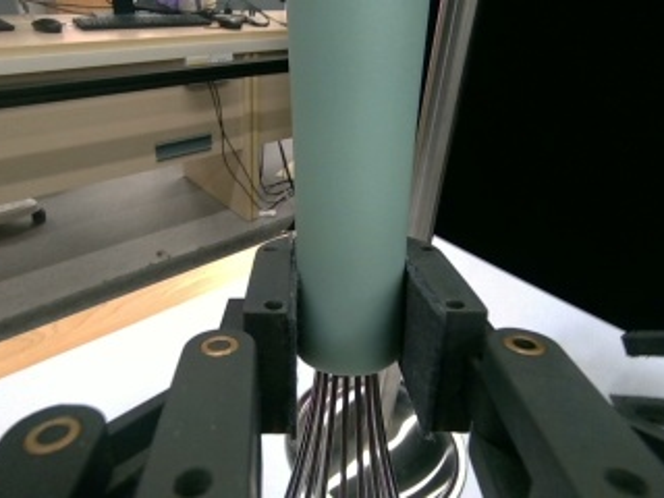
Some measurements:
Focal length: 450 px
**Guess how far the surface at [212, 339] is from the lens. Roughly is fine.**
3 in

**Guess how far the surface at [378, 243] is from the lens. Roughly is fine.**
3 in

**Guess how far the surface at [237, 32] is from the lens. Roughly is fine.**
59 in

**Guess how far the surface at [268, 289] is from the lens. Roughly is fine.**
3 in

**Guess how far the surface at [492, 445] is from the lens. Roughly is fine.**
3 in

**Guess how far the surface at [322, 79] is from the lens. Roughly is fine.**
3 in

